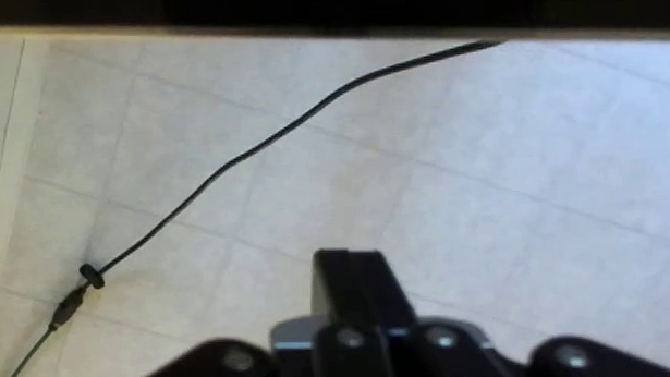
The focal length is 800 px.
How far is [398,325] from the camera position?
13.6cm

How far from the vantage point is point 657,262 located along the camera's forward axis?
1.470 m

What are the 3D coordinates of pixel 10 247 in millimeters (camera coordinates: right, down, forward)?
(-600, 110, 1409)

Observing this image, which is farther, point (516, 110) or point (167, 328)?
point (167, 328)

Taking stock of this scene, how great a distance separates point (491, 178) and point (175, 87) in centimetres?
54.7

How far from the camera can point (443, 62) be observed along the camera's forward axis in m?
1.303

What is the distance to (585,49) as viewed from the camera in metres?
1.307

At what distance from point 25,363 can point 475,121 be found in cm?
96.5

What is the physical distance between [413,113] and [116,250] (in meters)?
0.578

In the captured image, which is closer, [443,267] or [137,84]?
[137,84]

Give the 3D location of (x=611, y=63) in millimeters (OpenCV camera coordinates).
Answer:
(418, -192, 1319)

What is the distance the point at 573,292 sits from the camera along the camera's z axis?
4.882 feet

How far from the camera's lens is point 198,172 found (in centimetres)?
136.3

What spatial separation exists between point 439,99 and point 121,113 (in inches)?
20.52

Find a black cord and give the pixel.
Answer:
[228,162]

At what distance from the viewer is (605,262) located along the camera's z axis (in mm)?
1465

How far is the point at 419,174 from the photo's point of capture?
138.2cm
